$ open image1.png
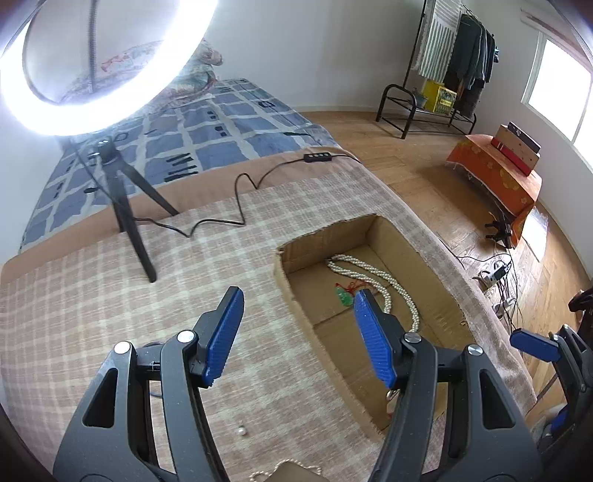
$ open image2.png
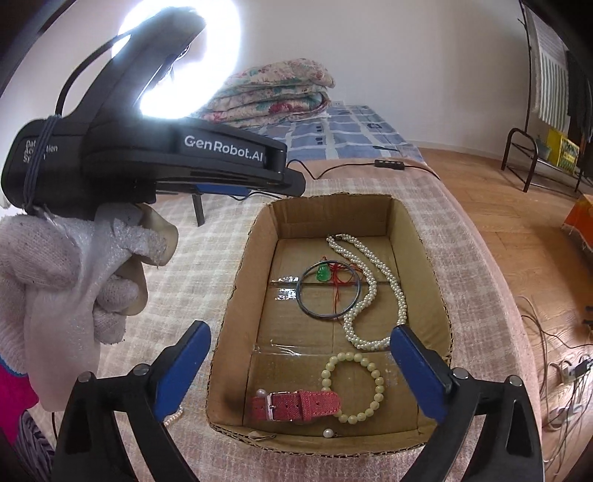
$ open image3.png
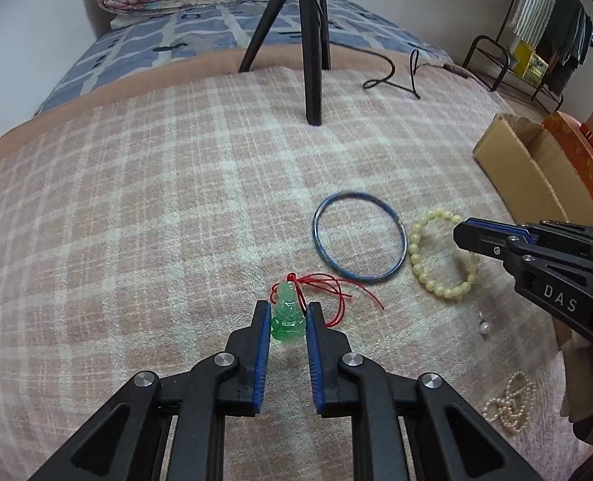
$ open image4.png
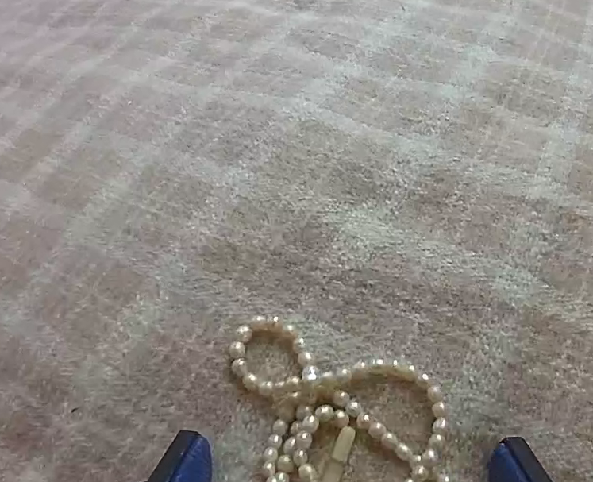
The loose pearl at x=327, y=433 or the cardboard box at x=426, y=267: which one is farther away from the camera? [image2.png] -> the cardboard box
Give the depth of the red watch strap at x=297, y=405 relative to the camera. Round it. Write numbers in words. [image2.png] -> twelve centimetres
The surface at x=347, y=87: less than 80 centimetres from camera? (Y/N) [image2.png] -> N
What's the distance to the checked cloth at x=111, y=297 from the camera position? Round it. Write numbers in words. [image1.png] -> twenty-four centimetres
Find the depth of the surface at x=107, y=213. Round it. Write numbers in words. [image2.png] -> seven centimetres
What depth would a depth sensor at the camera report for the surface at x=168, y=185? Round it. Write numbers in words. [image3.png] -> eighteen centimetres
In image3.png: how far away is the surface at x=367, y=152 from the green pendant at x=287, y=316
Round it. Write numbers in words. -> seventeen centimetres
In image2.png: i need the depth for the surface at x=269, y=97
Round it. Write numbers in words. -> eighty-seven centimetres
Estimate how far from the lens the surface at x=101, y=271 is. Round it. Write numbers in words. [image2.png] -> seven centimetres
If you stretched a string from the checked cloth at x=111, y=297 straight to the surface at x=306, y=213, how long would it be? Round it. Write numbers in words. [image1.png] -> thirty-five centimetres
